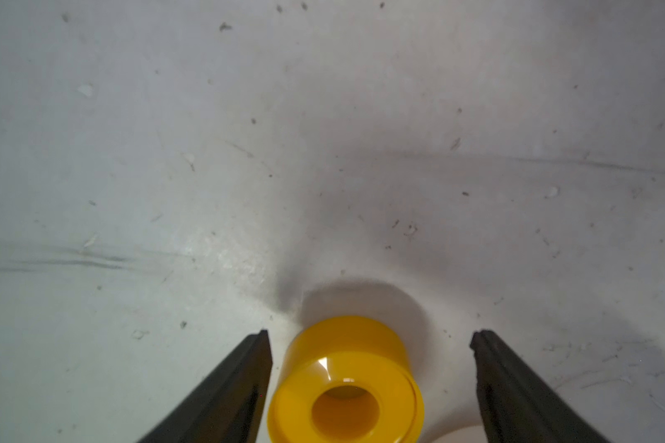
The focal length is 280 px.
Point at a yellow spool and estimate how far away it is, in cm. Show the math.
Position in the image: (354, 359)
Edge pixels: (279, 379), (413, 379)
Size in pixels = 413 - 279 = 134 px
Actual size ≈ 4.7 cm
Depth = focal length · actual size / size in pixels = 280 · 4.7 / 134 = 9.8 cm
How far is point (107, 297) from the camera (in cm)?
10.4
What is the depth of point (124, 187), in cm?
9.4
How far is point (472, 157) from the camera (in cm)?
9.9
